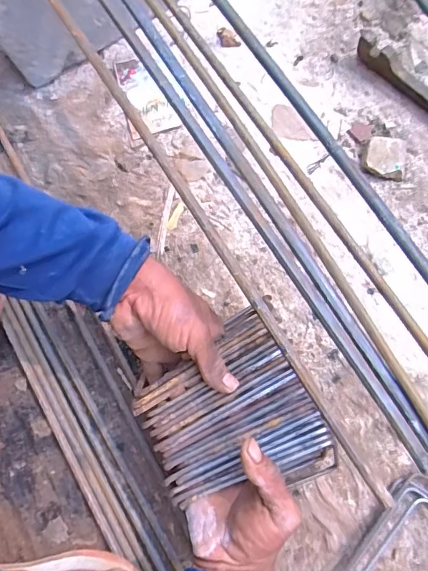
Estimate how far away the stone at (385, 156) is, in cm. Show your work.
Opposite edges: (360, 158), (405, 158)
Physical size ≈ 5.3 cm
Apparent size = 405 - 360 = 45 px
Focal length ≈ 450 px
Distance from the camera = focal length · physical size / apparent size = 450 · 5.3 / 45 = 53.0 cm
